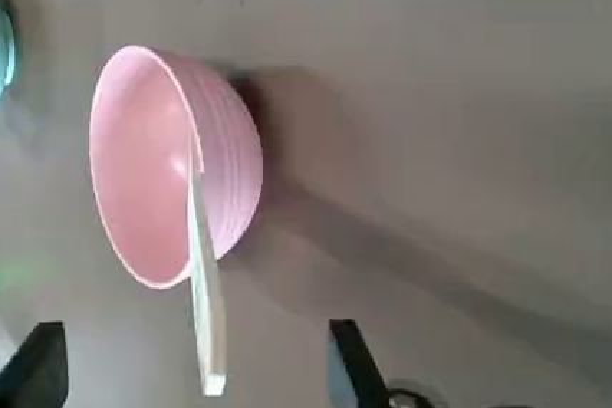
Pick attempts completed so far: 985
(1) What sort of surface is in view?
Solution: It is a plain, smooth, greyish-brown surface with shadows falling across it.
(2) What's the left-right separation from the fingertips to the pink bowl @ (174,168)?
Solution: I need to move sideways to line up with the pink bowl @ (174,168), and the move is 2.5 cm to the left.
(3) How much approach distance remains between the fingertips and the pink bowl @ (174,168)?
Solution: Measured along the approach axis, the fingertips are short of the pink bowl @ (174,168) by 17.4 cm.
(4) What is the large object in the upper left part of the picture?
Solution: It is a pink bowl with ridges around its outside.
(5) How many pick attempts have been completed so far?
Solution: 985 pick attempts have been completed so far.
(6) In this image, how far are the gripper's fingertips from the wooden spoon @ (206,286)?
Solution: The gap between the jaw tips and the wooden spoon @ (206,286) is about 1.7 cm.
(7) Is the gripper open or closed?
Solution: It is open.
